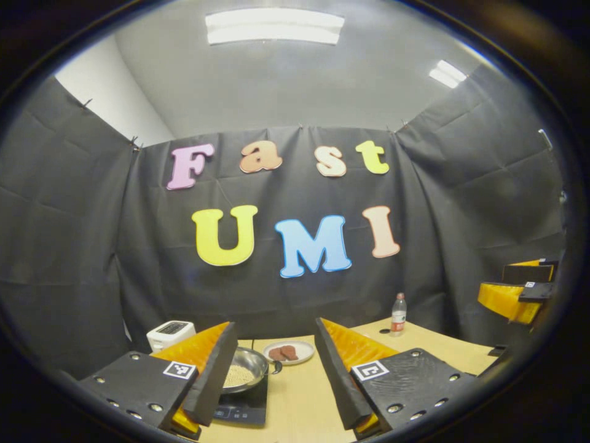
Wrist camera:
3D distance between the white toaster seen at x=169, y=334 and the spot at pixel x=397, y=285:
109.7 centimetres
